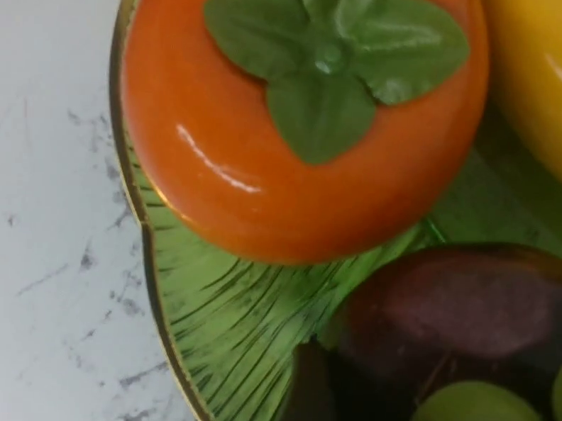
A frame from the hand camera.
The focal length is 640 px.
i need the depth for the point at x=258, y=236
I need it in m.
0.135m.
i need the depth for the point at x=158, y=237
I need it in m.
0.163m.
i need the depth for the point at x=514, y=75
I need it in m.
0.159m.
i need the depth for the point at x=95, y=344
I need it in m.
0.195m.
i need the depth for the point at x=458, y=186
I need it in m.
0.190m.
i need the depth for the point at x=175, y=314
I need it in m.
0.158m.
